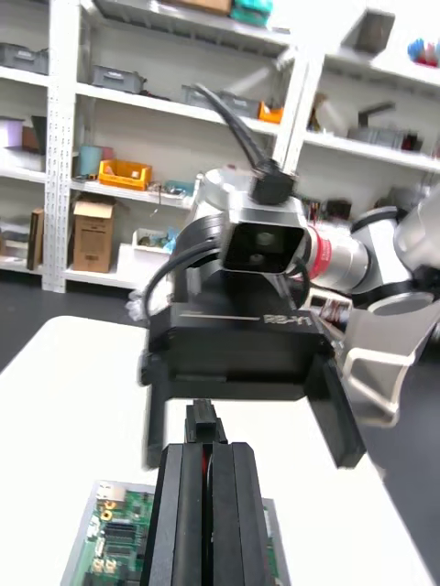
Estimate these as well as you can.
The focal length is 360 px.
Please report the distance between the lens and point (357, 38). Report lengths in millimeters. about 2042 mm
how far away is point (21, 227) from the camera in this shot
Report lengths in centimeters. about 258.6 cm
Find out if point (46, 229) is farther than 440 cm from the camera no
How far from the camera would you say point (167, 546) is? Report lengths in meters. about 0.075 m
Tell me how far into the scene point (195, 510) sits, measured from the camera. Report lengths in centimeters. about 8.3 cm
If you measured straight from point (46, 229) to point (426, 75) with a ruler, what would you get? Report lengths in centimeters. about 260.3 cm
